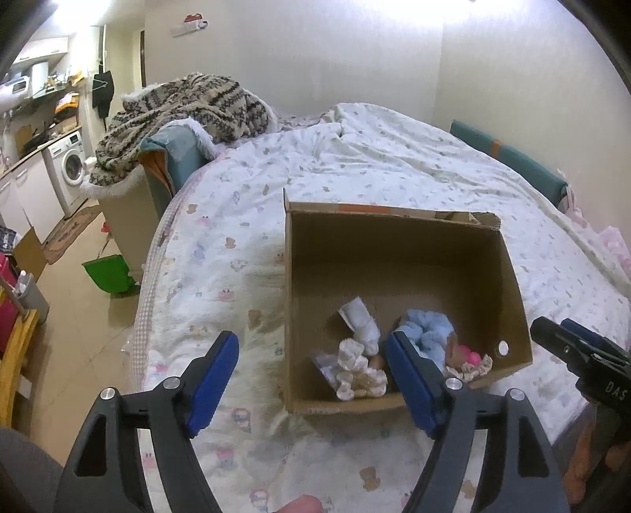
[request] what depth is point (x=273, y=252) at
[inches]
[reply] around 16.0 in
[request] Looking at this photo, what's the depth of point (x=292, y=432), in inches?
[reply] around 8.1 in
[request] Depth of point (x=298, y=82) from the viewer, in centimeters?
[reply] around 124.4 cm
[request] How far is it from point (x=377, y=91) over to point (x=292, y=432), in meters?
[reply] around 1.851 m
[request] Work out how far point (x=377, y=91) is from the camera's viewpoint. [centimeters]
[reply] around 132.1 cm
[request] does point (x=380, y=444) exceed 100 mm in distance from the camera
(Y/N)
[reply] Y
